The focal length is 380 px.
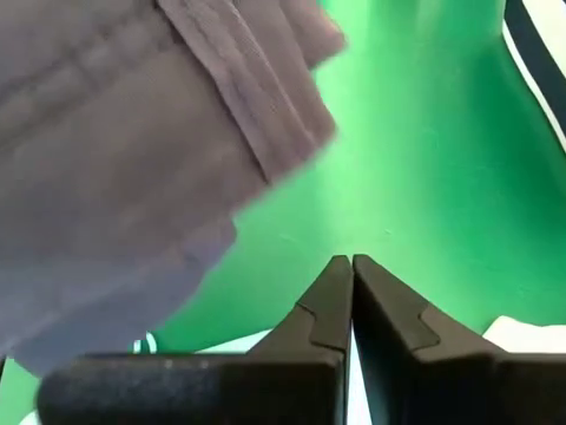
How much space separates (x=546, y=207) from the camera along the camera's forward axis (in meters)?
0.389

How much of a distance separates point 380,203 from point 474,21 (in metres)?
0.352

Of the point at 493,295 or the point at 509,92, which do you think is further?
the point at 509,92

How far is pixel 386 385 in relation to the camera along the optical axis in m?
0.078

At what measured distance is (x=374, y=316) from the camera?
0.080m

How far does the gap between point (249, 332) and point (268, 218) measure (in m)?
0.118

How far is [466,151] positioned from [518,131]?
0.243ft

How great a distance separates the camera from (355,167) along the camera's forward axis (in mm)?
434

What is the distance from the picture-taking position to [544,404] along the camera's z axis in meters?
0.034

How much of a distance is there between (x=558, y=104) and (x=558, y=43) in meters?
0.067

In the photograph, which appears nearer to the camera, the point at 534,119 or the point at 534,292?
the point at 534,292

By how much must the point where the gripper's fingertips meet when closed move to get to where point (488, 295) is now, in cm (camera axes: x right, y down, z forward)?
(17.8, 6.1, 24.3)

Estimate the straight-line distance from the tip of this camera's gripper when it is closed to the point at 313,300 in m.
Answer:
0.035

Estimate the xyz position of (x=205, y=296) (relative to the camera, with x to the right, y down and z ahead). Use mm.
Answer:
(-73, 81, 374)

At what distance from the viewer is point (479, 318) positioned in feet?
1.121

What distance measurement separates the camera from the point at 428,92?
18.86 inches

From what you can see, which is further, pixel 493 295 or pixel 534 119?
pixel 534 119

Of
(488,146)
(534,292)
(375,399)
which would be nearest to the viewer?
(375,399)

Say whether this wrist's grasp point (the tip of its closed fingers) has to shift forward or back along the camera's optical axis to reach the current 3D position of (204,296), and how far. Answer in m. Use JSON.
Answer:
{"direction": "forward", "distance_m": 0.266}

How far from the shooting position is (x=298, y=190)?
1.393 ft

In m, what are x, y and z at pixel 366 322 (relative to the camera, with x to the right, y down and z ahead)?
(0.019, 0.025, 0.086)

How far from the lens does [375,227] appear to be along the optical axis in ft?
1.297

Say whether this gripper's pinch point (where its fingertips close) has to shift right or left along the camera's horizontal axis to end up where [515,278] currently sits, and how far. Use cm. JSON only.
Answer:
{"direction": "right", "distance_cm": 20.9}

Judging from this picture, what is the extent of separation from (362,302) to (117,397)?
0.060 m

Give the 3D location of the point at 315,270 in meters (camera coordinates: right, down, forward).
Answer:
(0.033, 0.057, 0.378)

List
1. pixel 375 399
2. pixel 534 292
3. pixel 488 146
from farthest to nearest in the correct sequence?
1. pixel 488 146
2. pixel 534 292
3. pixel 375 399

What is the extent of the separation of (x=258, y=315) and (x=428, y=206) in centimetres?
21.0
